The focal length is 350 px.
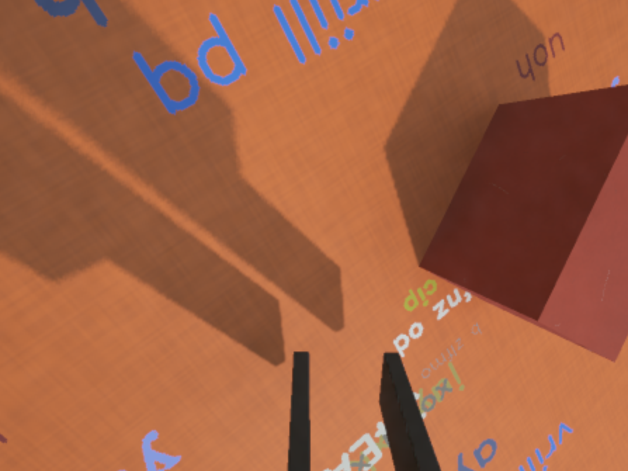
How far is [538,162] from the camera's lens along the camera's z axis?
86 mm

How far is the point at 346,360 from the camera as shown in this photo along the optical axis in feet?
0.338

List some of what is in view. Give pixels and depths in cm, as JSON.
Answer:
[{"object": "block", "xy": [572, 210], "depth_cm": 7.5}]

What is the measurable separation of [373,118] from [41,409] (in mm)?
101

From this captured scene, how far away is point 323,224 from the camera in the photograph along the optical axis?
0.091m

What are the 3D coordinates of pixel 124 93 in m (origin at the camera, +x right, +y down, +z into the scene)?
(-0.039, -0.029, 0.068)

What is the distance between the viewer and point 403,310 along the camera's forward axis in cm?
10.7

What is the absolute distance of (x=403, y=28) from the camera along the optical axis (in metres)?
0.088

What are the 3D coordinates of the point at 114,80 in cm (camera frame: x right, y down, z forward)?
(-4.0, -3.1, 6.7)

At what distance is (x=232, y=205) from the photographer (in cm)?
8.1

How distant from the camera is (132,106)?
6.9cm

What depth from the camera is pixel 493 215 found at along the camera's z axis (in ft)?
0.297

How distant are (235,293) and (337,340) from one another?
3.3cm

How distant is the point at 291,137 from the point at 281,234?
2.4 cm
